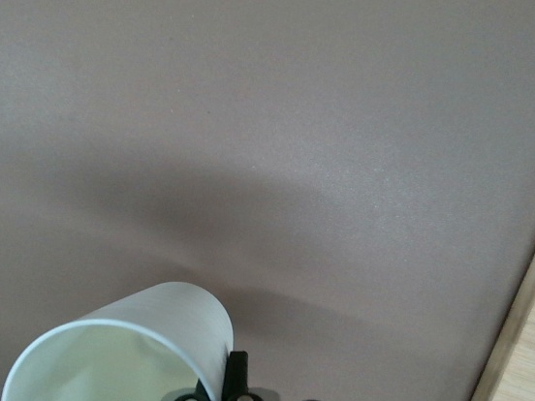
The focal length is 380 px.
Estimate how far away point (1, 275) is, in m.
0.25
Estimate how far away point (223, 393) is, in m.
0.13
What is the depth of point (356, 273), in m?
0.23
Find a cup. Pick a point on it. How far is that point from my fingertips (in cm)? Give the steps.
Where the fingertips would meet: at (225, 370), depth ≈ 16.4 cm
Cup: at (143, 348), depth ≈ 19.5 cm
Forward = object depth − fingertip depth = 19.5 − 16.4 = 3.1 cm
Right of the fingertips ≈ -4.5 cm
Down from the fingertips ≈ 0.0 cm
Distance = √(forward² + right² + down²) = √(3.1² + (-4.5)² + 0.0²) = 5.5 cm
